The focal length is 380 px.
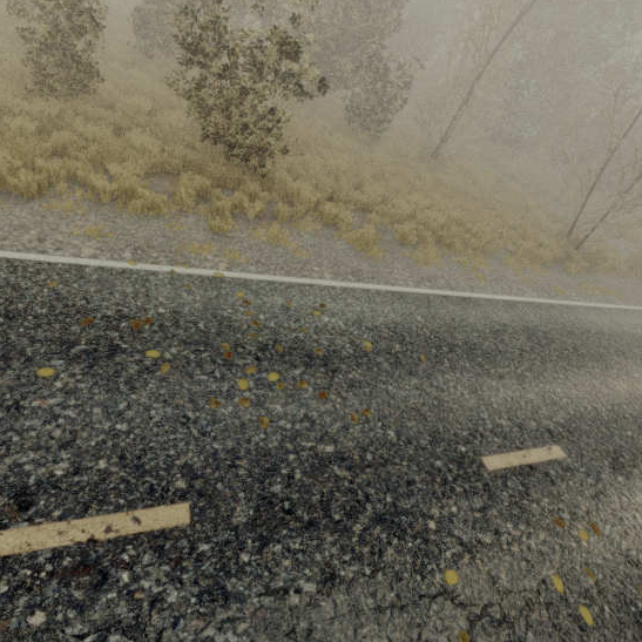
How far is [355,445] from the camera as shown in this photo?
13.9ft

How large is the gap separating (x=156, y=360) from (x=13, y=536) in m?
1.95

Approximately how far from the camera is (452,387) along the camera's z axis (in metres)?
5.58

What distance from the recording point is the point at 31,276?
14.9ft

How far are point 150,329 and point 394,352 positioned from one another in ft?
11.4

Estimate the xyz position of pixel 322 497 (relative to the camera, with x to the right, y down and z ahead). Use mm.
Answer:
(5, 1714, 3644)

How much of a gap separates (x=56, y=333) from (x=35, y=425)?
46.2 inches

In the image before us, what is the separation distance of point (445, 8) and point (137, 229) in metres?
34.5

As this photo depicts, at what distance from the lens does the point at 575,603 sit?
3.78 meters

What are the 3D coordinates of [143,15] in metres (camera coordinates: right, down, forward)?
(-5.97, -10.25, 12.45)

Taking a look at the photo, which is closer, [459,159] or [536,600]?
[536,600]

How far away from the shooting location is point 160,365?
13.6 ft

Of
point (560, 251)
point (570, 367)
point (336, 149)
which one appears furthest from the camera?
point (336, 149)

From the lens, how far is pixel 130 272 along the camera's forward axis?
521cm

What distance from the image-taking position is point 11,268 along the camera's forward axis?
14.9 ft

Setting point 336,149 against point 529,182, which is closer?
point 336,149

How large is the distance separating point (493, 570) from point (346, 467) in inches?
66.3

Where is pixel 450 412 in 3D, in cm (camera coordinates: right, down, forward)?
(174, 124, 517)

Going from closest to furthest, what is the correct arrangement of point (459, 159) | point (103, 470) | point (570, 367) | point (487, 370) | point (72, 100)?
point (103, 470) < point (487, 370) < point (570, 367) < point (72, 100) < point (459, 159)

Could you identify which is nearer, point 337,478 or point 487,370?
point 337,478

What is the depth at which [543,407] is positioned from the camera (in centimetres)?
597

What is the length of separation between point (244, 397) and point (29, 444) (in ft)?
6.47

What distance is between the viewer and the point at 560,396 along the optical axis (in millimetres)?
6369
